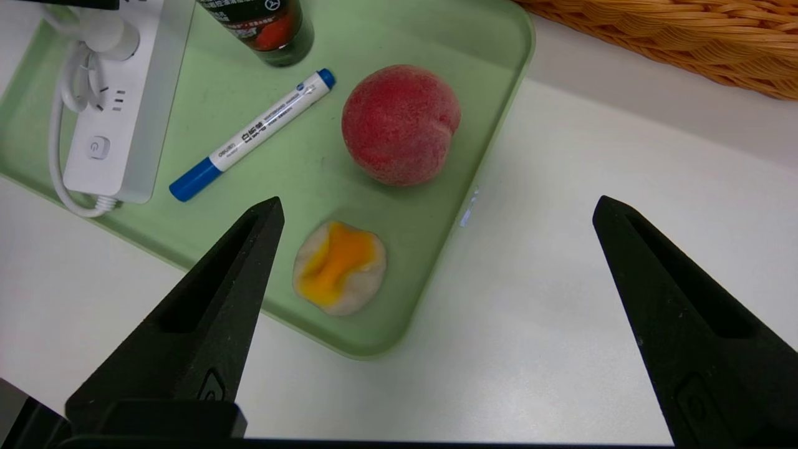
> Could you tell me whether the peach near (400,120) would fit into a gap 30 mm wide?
No.
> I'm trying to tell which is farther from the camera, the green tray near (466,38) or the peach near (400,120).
That would be the green tray.
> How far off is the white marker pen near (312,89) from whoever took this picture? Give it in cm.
Depth: 28.8 cm.
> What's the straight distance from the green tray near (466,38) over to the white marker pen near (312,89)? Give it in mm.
Around 118 mm, point to point.
